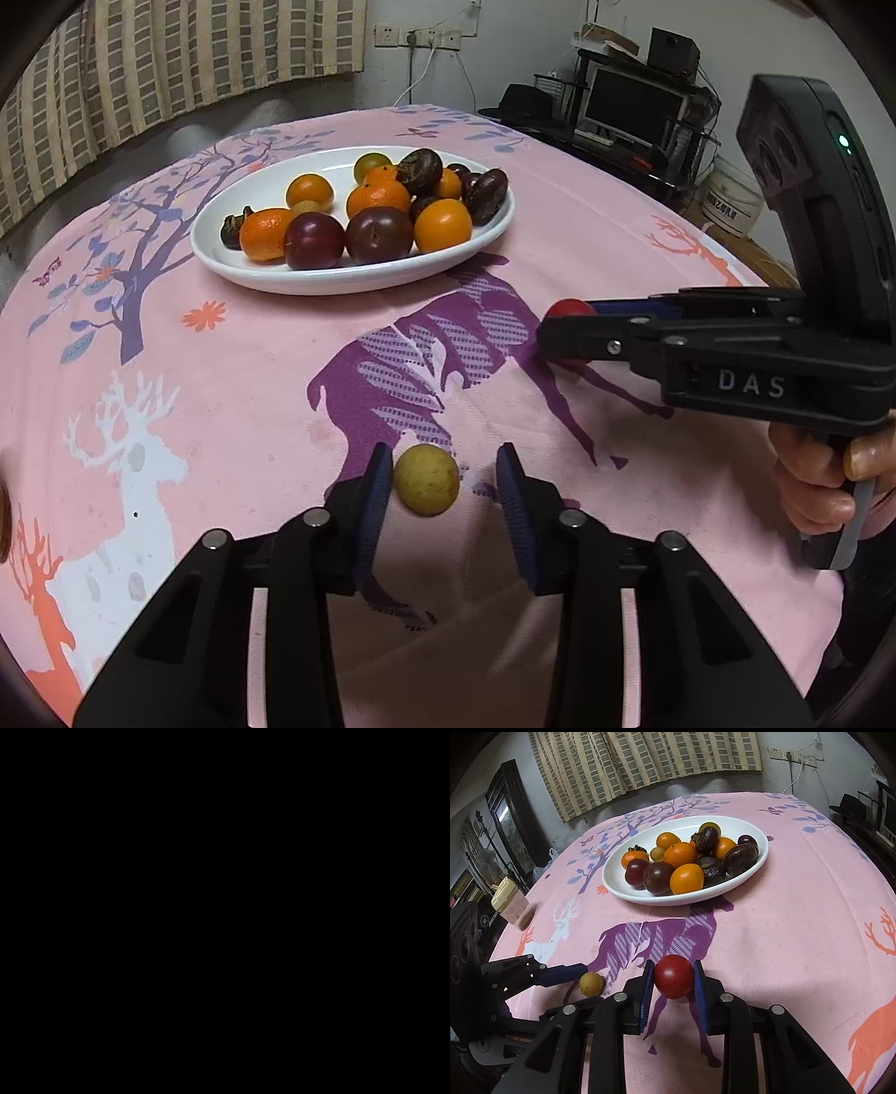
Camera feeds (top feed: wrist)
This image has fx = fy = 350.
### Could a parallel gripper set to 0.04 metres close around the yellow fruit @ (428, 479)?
yes

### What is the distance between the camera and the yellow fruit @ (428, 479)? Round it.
12 centimetres

